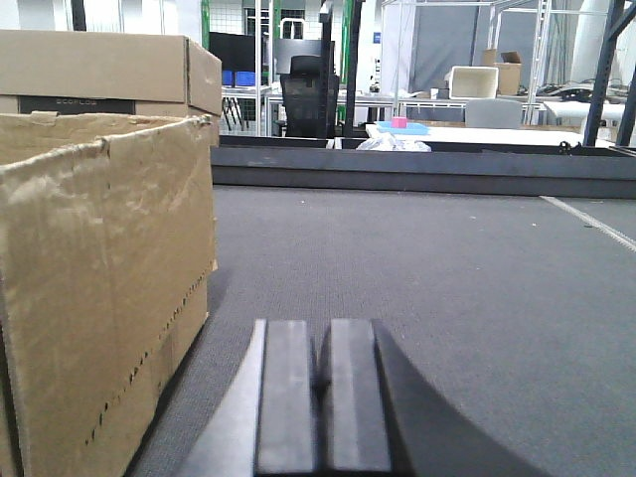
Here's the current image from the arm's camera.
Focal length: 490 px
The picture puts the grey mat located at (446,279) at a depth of 58.8 cm.
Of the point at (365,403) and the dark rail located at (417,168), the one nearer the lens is the point at (365,403).
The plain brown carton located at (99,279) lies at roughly 23.0 cm from the camera.
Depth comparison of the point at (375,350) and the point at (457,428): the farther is the point at (375,350).
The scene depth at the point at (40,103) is 94.3 cm.
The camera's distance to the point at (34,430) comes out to 17.9 cm.
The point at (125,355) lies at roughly 26.6 cm from the camera.
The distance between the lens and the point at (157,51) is 92.3 cm.
